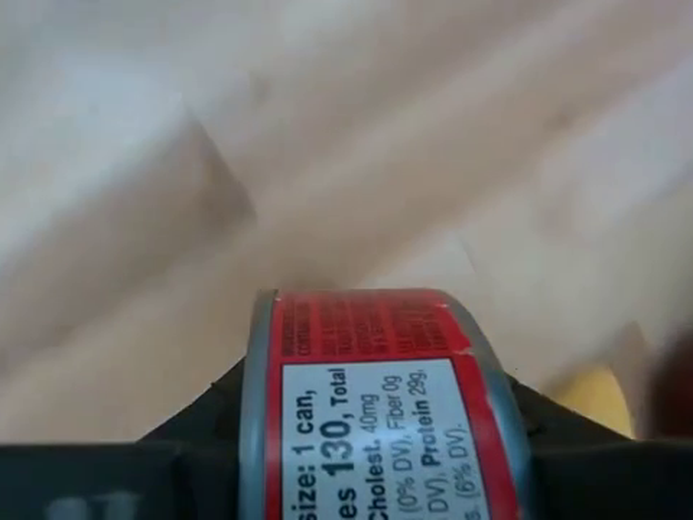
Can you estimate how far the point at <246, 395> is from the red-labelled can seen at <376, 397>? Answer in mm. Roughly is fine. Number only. 18
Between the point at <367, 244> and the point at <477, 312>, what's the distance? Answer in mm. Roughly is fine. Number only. 56
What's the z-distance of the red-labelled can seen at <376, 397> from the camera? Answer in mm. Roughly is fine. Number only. 63
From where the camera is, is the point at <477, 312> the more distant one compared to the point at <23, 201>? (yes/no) Yes
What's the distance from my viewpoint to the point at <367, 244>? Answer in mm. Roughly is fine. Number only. 173
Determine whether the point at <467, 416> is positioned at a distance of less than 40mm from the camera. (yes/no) No
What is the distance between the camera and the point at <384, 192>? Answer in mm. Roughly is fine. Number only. 172
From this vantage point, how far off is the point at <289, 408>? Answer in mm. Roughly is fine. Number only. 61
